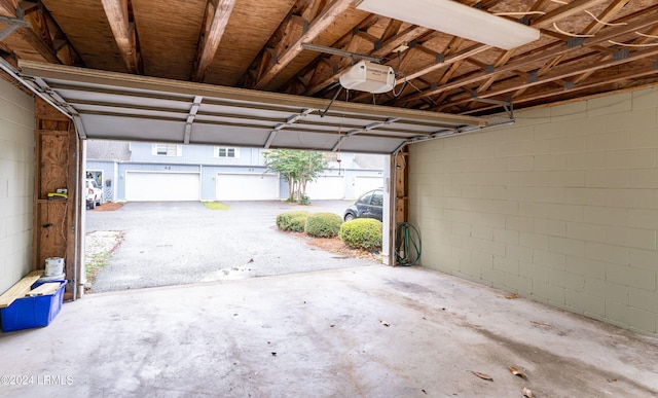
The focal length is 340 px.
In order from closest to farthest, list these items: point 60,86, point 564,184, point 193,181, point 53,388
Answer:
point 53,388 < point 60,86 < point 564,184 < point 193,181

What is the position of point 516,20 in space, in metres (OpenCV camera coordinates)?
(1.38, -1.32, 2.48)

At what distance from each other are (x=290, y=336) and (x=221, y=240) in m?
6.29

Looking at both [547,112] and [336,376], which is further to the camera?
[547,112]

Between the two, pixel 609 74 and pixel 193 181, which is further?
pixel 193 181

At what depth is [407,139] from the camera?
650cm

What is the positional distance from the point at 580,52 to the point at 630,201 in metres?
1.72

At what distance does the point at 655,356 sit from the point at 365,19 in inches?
157

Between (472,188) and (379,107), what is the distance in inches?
93.2

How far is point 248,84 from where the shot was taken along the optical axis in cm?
418

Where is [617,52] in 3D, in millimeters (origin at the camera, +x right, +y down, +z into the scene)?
(2555, -1294, 2977)

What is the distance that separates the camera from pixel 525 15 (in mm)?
2391

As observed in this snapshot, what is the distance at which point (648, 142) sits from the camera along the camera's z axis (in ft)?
11.6

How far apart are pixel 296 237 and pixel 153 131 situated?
19.5ft

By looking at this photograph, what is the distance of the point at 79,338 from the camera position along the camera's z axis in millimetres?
3320

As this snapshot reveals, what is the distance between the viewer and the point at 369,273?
20.1ft

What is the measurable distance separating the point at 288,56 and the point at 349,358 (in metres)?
2.73

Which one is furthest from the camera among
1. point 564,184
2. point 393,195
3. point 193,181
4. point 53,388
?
point 193,181

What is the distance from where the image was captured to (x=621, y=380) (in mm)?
2689

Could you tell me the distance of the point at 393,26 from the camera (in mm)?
2768

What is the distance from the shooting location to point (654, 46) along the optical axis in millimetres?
2822

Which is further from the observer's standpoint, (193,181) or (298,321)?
(193,181)

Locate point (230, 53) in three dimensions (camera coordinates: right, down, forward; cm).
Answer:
(-104, -154, 357)
